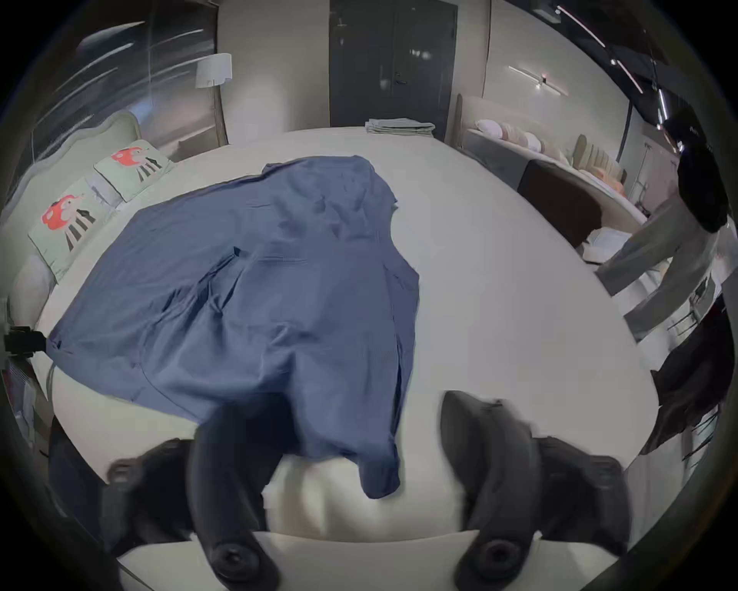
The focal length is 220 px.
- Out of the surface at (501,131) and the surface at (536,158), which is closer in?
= surface at (536,158)
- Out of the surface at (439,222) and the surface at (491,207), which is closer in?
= surface at (439,222)
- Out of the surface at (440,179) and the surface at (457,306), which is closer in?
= surface at (457,306)
